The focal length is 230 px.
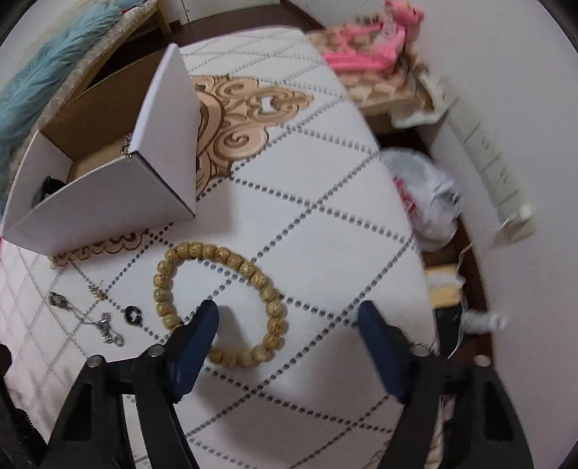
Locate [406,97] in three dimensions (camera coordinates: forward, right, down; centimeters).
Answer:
(48.5, 31.5, -37.0)

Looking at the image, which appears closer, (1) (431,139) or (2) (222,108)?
(2) (222,108)

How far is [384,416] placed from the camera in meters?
0.098

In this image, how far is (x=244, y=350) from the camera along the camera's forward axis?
4.58 inches

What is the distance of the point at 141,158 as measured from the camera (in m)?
0.081

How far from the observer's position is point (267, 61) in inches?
8.05

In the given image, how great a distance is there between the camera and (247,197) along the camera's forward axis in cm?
14.7

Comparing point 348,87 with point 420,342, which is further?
point 348,87

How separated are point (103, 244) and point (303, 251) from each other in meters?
0.155

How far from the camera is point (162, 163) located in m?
0.101

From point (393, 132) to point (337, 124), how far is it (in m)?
0.624

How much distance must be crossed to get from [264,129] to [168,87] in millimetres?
81

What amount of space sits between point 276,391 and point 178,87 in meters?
0.201

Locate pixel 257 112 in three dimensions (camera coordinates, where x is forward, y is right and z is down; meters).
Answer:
(0.174, -0.026, -0.102)

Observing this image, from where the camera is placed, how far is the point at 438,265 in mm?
542

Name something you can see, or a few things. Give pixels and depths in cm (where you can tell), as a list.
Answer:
- silver chain necklace (104, 326)
- power strip (492, 168)
- wooden bead bracelet (221, 300)
- open cardboard box (112, 198): 9.8 cm
- pink toy (379, 44)
- plastic bag (424, 198): 43.7 cm

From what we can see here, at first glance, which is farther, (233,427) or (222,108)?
(222,108)

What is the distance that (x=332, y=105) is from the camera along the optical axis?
6.93 inches
